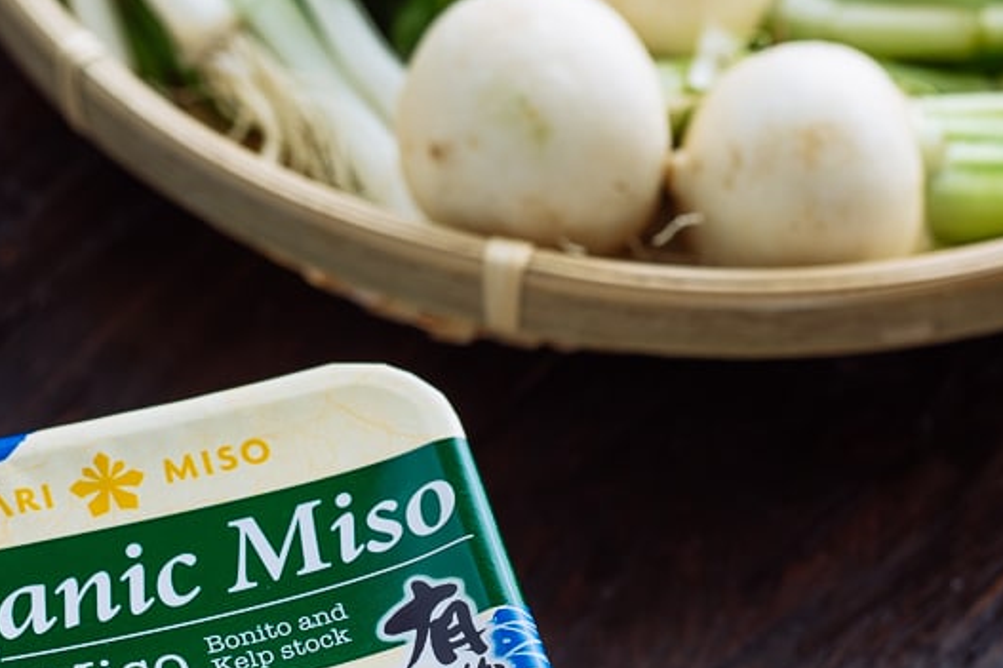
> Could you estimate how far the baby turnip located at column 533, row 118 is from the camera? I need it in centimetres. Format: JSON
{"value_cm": 53.7}
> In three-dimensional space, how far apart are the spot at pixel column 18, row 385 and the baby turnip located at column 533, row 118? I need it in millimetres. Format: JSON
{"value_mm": 104}
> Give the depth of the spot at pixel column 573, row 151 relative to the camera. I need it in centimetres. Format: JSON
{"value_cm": 53.9}
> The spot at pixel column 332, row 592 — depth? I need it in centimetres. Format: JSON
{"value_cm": 45.3}
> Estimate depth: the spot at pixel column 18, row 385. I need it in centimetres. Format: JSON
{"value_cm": 56.4}
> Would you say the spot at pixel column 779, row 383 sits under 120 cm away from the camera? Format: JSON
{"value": true}
